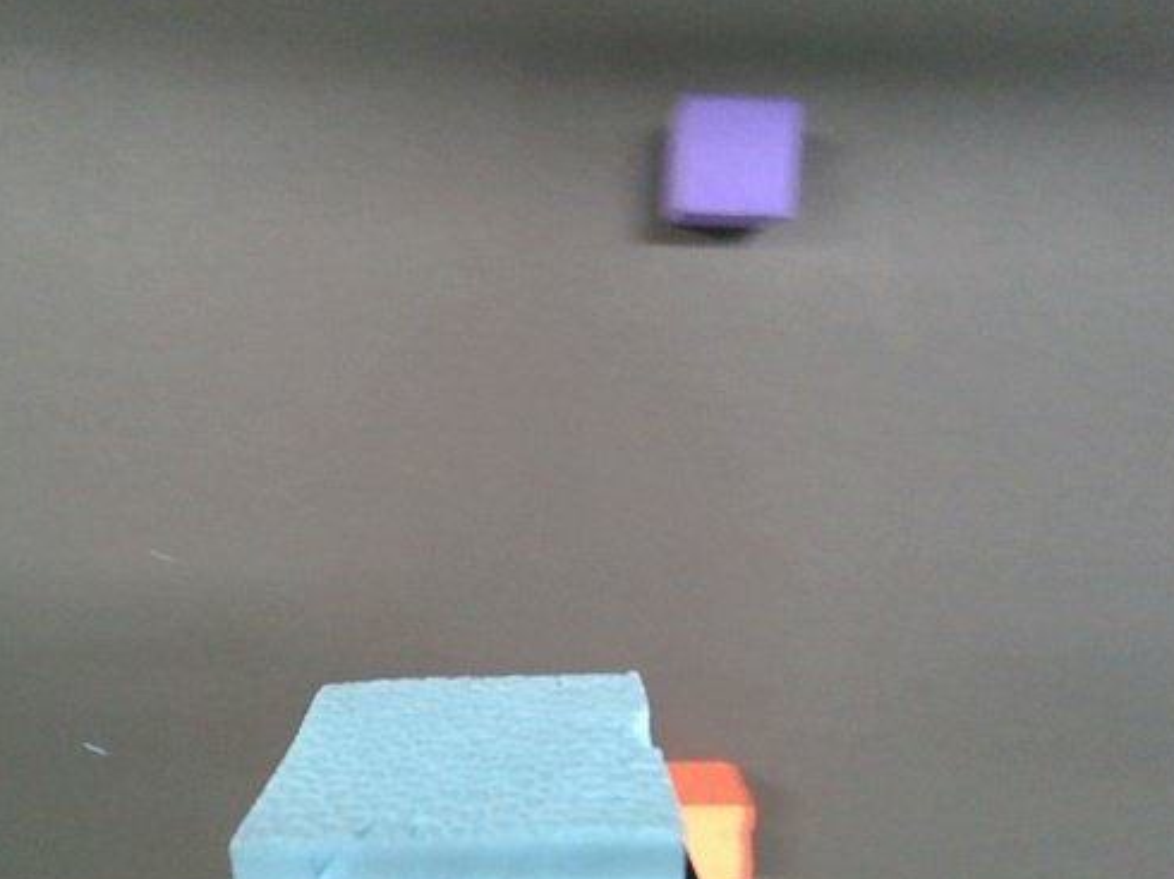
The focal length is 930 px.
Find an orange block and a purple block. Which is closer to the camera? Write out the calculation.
Orange block: pixel (710, 789), depth ≈ 60.5 cm
Purple block: pixel (736, 144), depth ≈ 50.9 cm
Comparison: 50.9 < 60.5
Closer to the camera: purple block
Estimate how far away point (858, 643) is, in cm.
62.0
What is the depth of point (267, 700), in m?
0.634
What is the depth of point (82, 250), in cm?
57.6
